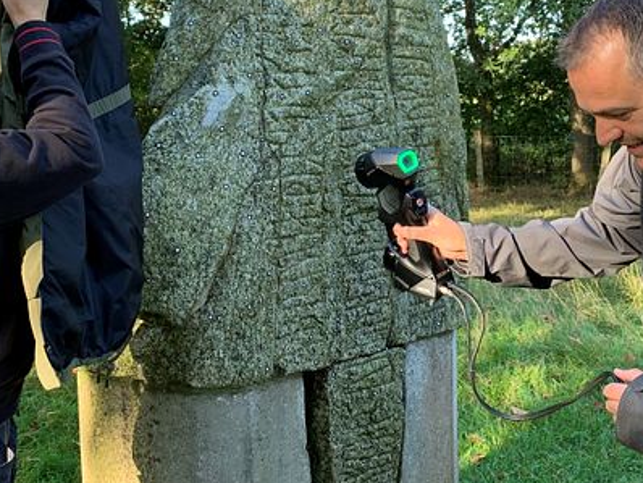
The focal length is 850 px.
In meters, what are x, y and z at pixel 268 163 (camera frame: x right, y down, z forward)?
(-0.18, -0.27, 2.90)

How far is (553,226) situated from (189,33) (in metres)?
1.35

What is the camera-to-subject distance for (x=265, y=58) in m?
2.88

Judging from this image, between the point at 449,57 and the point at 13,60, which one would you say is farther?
the point at 449,57

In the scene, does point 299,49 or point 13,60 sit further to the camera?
point 299,49

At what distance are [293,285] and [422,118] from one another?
0.95 meters

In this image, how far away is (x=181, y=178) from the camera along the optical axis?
269cm

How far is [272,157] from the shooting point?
2.91m

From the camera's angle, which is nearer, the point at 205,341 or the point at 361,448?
the point at 205,341

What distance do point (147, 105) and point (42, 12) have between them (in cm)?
94

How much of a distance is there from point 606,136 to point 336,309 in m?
1.39

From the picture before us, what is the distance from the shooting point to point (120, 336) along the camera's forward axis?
7.61ft

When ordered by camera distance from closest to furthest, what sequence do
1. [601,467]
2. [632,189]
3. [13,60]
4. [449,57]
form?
[13,60] → [632,189] → [449,57] → [601,467]

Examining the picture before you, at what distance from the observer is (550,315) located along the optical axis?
759cm

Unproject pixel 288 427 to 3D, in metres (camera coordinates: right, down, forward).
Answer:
(-0.12, 0.66, 3.11)

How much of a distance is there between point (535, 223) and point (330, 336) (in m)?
0.89

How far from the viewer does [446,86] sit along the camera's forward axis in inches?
143

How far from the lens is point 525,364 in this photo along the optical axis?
21.4ft

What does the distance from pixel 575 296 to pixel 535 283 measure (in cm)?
558

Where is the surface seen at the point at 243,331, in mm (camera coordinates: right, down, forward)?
(-263, 299, 2871)

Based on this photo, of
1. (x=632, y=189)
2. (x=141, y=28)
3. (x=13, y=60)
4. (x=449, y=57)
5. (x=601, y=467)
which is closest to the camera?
(x=13, y=60)

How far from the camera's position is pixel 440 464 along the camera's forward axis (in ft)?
12.2

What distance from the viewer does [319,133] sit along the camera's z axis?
3044 mm
